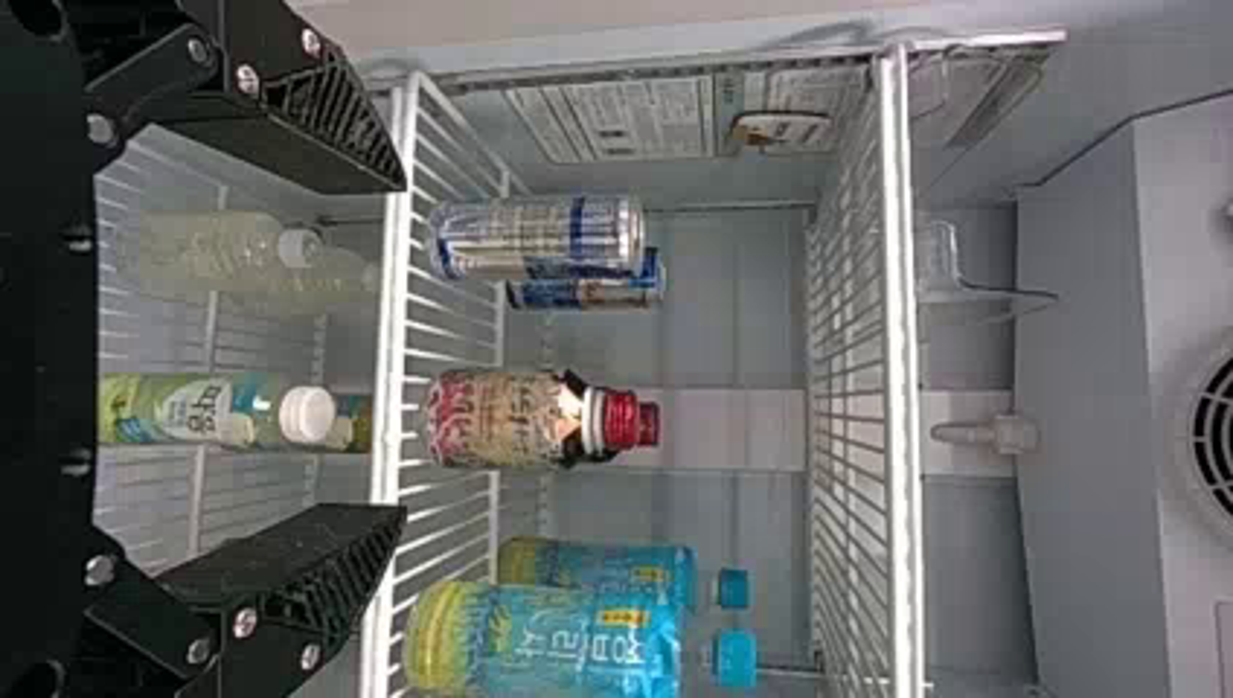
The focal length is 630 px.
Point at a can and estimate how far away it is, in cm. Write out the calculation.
Location: (533, 237)
Opposite edges: (428, 242), (643, 233)
Apparent size = sqrt((643 - 428)^2 + (242 - 233)^2) = 215 px
True size ≈ 13.5 cm
Depth = focal length * true size / apparent size = 630 * 13.5 / 215 = 39.6 cm
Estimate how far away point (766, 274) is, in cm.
67.6
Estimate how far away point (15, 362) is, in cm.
7.3
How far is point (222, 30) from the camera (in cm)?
10.9
